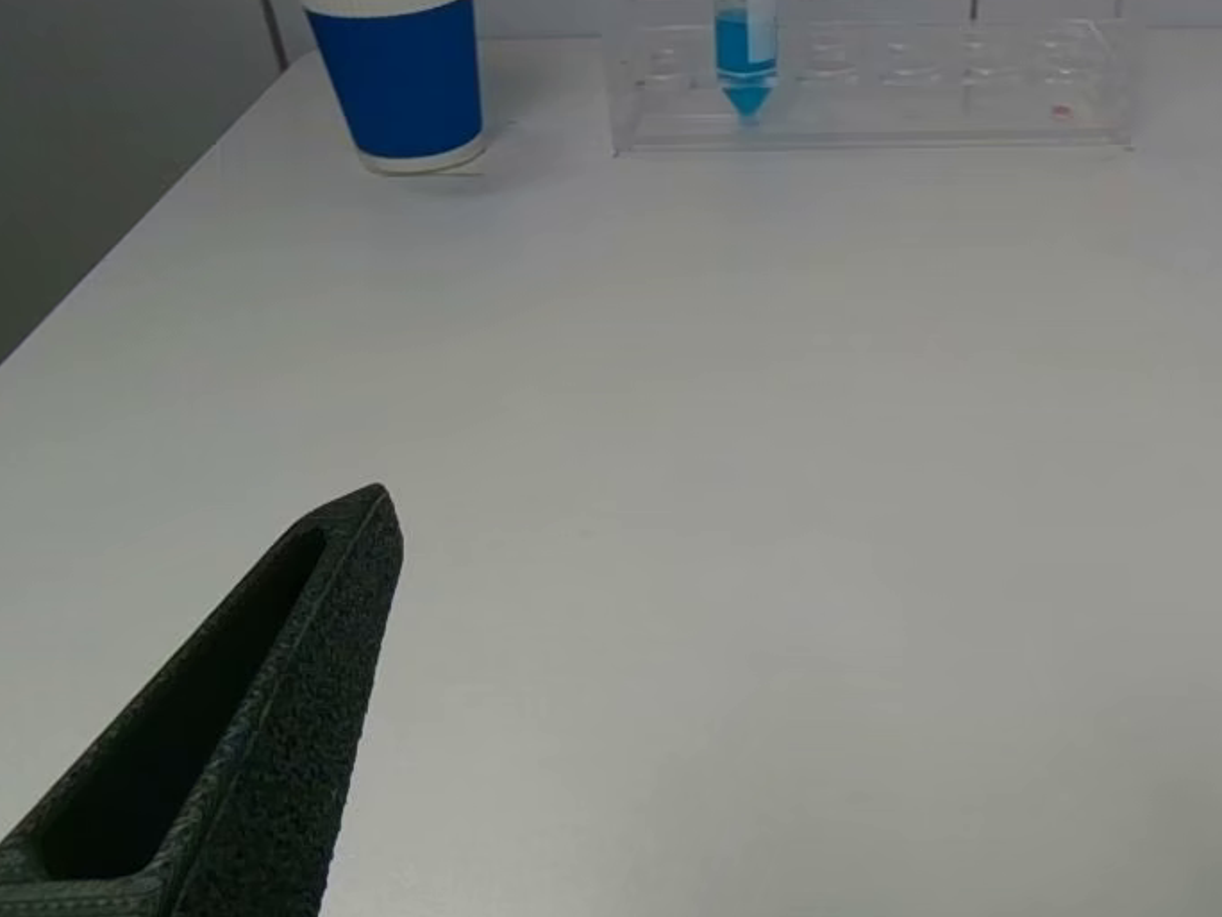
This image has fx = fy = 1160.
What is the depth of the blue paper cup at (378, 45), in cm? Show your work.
Real size ≈ 6.5 cm
Endpoints: (319, 49), (475, 39)
Size in the image = √((475 - 319)² + (49 - 39)²) = 156 px
Distance = focal length × real size / size in the image = 1160 × 6.5 / 156 = 48.3 cm
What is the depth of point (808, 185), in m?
0.503
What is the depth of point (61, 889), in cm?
7.4
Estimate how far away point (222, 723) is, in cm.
9.2
